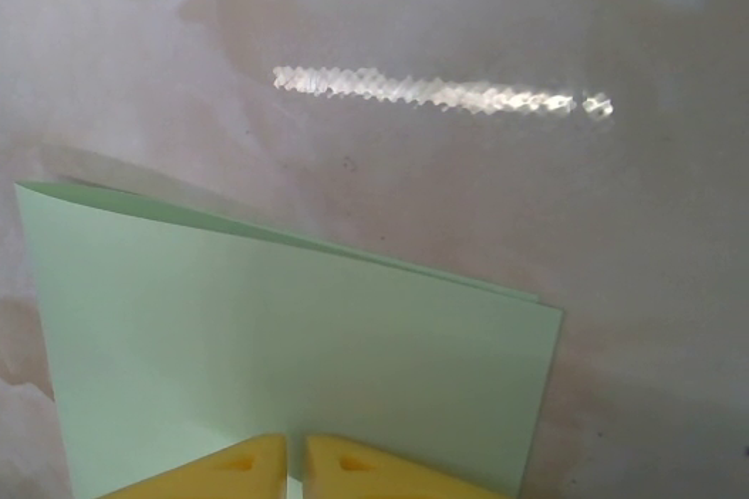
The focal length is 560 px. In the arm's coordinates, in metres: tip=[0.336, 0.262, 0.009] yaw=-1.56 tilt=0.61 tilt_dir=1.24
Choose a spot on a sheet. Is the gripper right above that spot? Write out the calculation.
Sheet: pixel (270, 344)
Spot straight below the gripper: (301, 460)
Error right in the image ~ -0.005 m
Error up in the image ~ 0.020 m
Image right, in the arm's axes = (cos(yaw), sin(yaw)) = (cos(-1.56), sin(-1.56)) = (0.011, -1.000)
Image up, in the arm's axes = (-sin(yaw), cos(yaw)) = (1.000, 0.011)
Move = error right * image right + error up * image up = -0.005 * (0.011, -1.000) + 0.020 * (1.000, 0.011) = (0.020, 0.005) m
New position = tip + move = (0.336, 0.262) + (0.020, 0.005) = (0.356, 0.267) m
Distance to move = sqrt(0.020**2 + 0.005**2) = 0.021 m
Lined up (within 0.02 m)? 0.021 >= 0.02, so no
